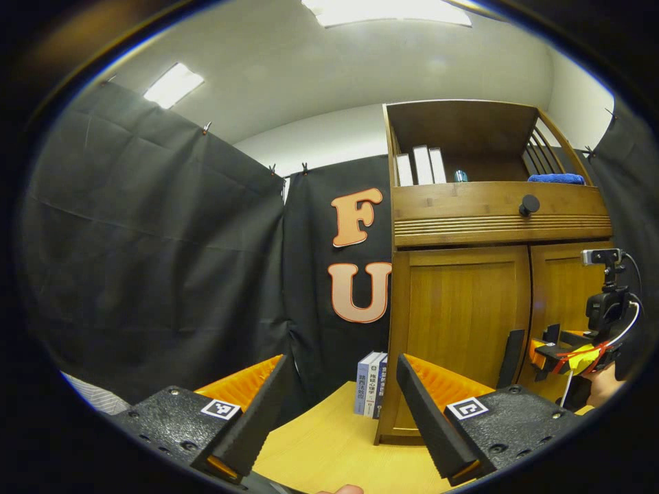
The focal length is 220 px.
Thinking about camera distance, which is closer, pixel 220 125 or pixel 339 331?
pixel 339 331

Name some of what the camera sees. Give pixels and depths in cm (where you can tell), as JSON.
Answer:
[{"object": "round knob", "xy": [529, 204], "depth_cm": 27.5}, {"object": "blue cloth", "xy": [556, 178]}, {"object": "wooden table", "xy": [333, 446]}]

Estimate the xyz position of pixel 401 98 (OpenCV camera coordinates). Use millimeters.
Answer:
(729, -1825, 1759)

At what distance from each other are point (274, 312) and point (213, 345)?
387 mm

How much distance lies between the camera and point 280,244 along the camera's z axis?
1.19 metres

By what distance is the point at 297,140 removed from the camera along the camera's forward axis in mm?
2166

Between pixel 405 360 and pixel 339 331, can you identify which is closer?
pixel 405 360

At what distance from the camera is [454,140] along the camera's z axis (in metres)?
0.66

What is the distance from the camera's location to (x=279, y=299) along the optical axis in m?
1.07

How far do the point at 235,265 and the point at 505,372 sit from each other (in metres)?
1.00

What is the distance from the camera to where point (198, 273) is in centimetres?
70.8

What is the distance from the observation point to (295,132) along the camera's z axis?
2223mm

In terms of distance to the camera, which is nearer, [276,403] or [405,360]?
[276,403]

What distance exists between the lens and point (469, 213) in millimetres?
362

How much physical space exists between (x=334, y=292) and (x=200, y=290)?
0.61 metres

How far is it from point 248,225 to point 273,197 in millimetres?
321

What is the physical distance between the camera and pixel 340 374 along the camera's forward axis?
3.092 ft

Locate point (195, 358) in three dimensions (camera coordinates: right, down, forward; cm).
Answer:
(-49.0, 44.7, 58.6)
